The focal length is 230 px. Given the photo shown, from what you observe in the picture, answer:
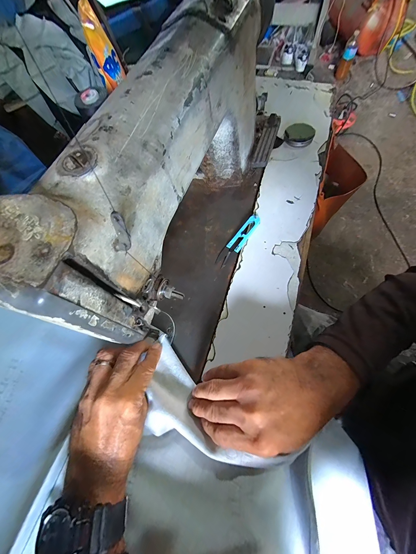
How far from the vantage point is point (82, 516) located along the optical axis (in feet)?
0.623

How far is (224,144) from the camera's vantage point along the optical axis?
0.329 metres

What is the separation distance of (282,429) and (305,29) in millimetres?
2739

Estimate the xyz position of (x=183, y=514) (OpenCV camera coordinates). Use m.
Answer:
(-0.026, 0.254, 0.243)

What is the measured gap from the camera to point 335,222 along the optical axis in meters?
1.191

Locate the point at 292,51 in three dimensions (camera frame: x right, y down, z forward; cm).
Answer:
(64.4, -172.0, 173.0)

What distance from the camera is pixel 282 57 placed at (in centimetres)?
177.0

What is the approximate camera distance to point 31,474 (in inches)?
10.73

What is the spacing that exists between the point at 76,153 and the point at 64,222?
52 millimetres

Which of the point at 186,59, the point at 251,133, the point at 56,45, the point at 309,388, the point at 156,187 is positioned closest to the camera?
the point at 156,187

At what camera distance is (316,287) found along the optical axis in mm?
1087

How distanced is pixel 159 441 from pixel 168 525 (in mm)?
75

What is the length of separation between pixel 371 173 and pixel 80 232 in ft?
5.347

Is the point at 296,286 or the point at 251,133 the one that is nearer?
the point at 296,286

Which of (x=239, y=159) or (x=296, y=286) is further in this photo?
(x=239, y=159)

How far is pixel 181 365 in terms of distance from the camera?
302 mm

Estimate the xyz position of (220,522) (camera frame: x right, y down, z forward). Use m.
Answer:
(0.013, 0.256, 0.237)

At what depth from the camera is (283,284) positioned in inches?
13.13

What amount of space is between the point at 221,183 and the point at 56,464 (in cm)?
44.8

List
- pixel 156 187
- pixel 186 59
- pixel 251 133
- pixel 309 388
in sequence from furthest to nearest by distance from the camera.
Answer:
pixel 251 133 > pixel 309 388 > pixel 186 59 > pixel 156 187

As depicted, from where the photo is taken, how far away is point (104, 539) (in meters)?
0.191

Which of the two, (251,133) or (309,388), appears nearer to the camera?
(309,388)

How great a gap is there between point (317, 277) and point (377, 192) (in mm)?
645
